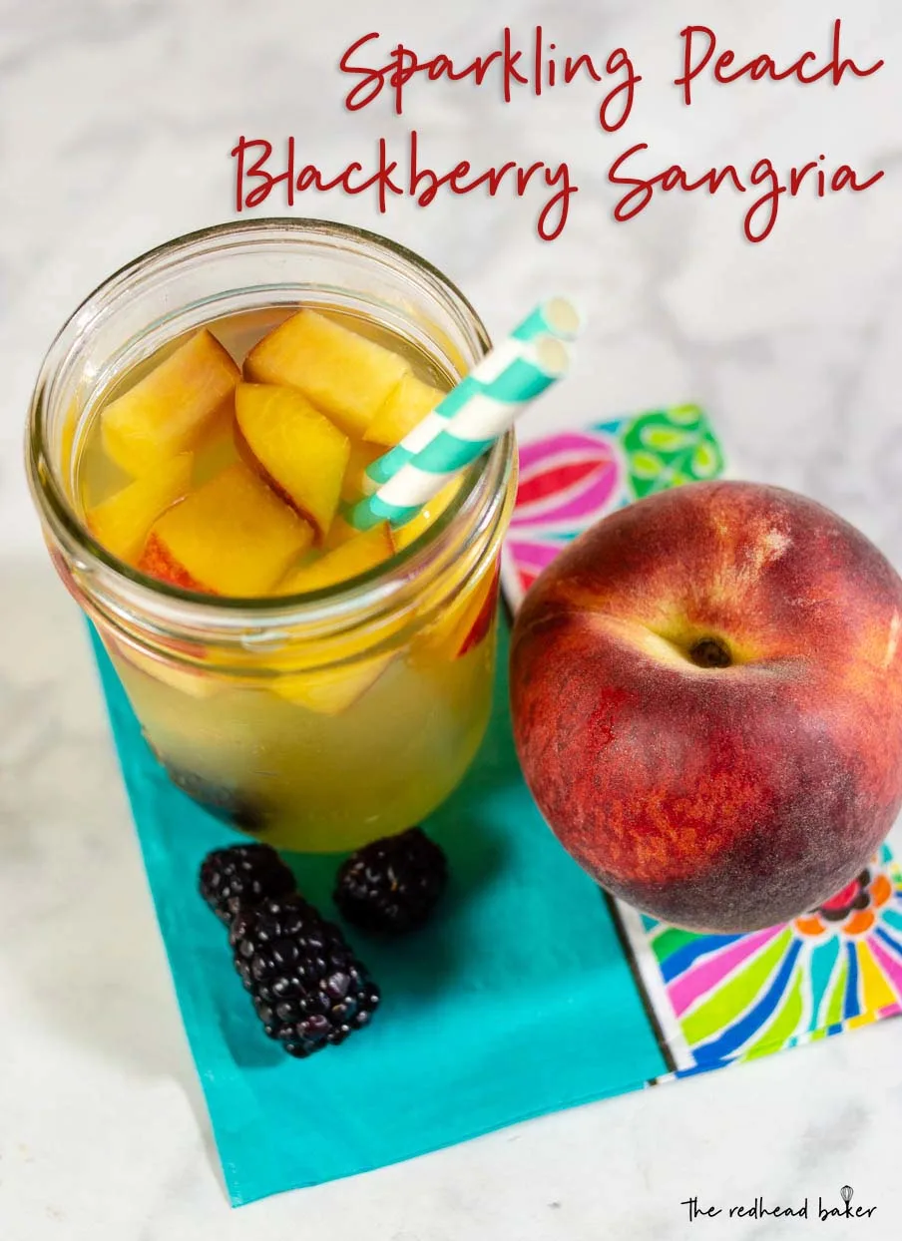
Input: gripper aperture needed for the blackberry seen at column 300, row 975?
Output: 0.9 inches
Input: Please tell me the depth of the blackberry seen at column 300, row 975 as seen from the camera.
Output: 16.8 inches
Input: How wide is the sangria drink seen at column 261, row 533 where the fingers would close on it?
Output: 3.5 inches
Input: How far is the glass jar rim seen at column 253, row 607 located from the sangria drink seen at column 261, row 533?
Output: 1.1 inches
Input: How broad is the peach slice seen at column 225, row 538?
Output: 0.9 inches
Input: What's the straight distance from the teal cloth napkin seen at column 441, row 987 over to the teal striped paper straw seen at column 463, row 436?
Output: 5.8 inches
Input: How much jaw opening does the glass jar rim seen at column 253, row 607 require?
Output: 3.4 inches
